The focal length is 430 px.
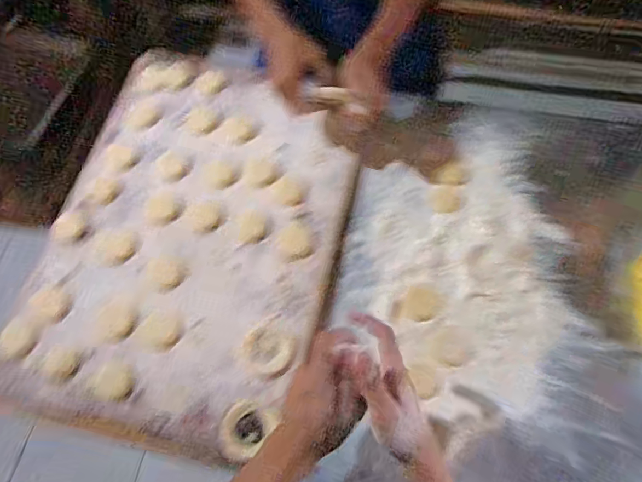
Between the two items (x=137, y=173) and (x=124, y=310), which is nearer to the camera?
(x=124, y=310)

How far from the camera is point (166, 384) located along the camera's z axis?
21.93 inches

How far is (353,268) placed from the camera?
63.2cm

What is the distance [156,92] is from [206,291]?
1.258ft

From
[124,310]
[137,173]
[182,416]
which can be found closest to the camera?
[182,416]

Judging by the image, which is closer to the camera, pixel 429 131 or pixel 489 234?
pixel 489 234

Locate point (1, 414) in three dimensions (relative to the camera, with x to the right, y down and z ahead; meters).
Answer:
(-0.421, 0.229, 0.553)

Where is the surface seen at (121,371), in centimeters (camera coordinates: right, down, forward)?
(-26.4, 17.3, 56.0)

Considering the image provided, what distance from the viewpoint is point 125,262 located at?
24.76 inches

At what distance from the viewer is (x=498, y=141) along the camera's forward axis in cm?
70.9

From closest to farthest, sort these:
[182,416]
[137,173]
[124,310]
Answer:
1. [182,416]
2. [124,310]
3. [137,173]

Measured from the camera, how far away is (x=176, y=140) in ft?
2.339

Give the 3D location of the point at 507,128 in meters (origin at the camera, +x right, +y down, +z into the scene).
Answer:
(0.313, -0.188, 0.724)

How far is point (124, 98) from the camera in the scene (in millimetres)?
748

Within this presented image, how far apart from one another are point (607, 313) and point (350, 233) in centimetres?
36.8

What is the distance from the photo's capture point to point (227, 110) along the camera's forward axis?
0.725 metres

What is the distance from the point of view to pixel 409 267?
2.084ft

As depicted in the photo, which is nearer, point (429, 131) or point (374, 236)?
point (374, 236)

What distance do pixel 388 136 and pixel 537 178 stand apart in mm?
249

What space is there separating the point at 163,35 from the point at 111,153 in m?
0.267

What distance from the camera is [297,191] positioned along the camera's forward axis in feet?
2.183

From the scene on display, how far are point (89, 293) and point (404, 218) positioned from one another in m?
0.478

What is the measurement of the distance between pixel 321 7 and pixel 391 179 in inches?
12.23
